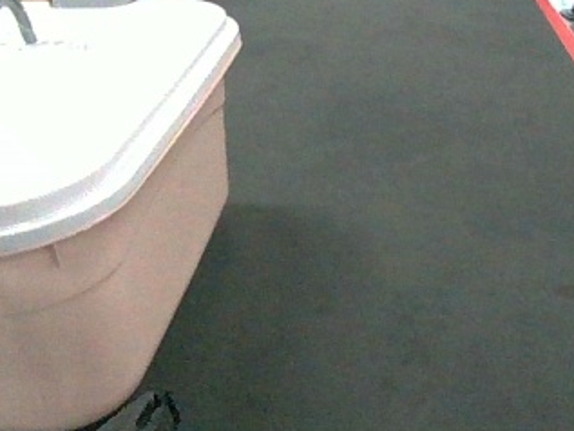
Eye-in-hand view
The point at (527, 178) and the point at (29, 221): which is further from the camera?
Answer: The point at (527, 178).
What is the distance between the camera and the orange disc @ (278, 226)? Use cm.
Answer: Not in frame.
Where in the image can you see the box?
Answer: (6, 323)
